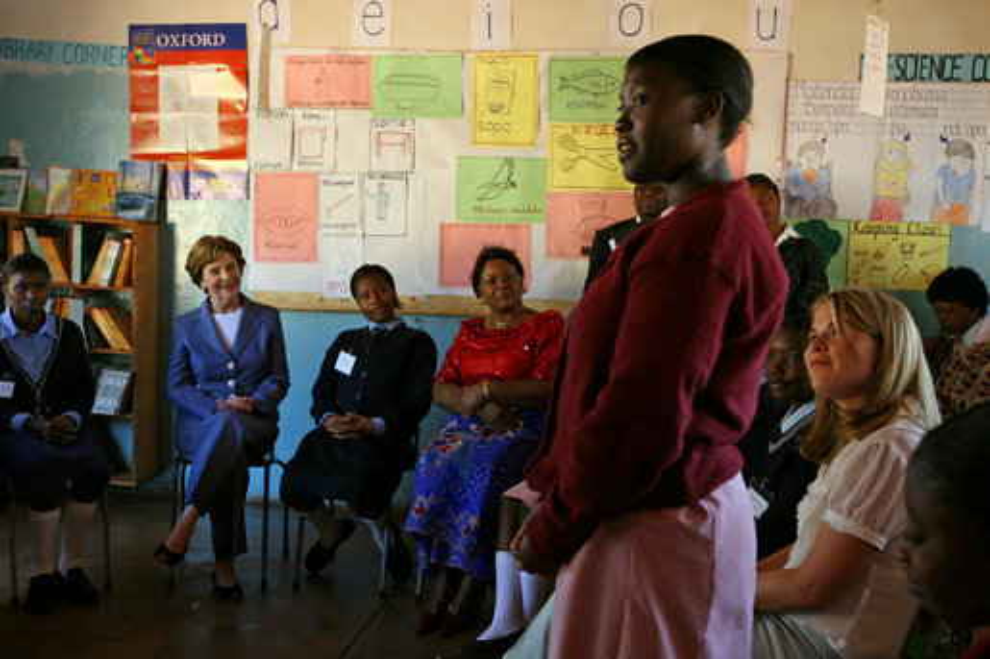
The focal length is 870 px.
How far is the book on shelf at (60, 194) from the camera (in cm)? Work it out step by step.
Endpoints: (60, 167), (57, 215)
Actual span ≈ 26.4 cm
Span in pixels = sqrt((60 - 57)^2 + (215 - 167)^2) = 48 px
Depth = focal length * actual span / span in pixels = 870 * 26.4 / 48 = 478.5 cm
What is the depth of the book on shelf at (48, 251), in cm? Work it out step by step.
Endpoints: (54, 225), (54, 282)
Actual span ≈ 30.6 cm
Span in pixels = 282 - 225 = 57 px
Depth = focal length * actual span / span in pixels = 870 * 30.6 / 57 = 467.1 cm
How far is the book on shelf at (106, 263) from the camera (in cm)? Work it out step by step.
Endpoints: (109, 231), (109, 287)
Actual span ≈ 29.7 cm
Span in pixels = 287 - 231 = 56 px
Depth = focal length * actual span / span in pixels = 870 * 29.7 / 56 = 461.4 cm
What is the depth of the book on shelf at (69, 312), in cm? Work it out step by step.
Endpoints: (51, 301), (84, 324)
Actual span ≈ 21.5 cm
Span in pixels = sqrt((84 - 51)^2 + (324 - 301)^2) = 40 px
Depth = focal length * actual span / span in pixels = 870 * 21.5 / 40 = 467.6 cm
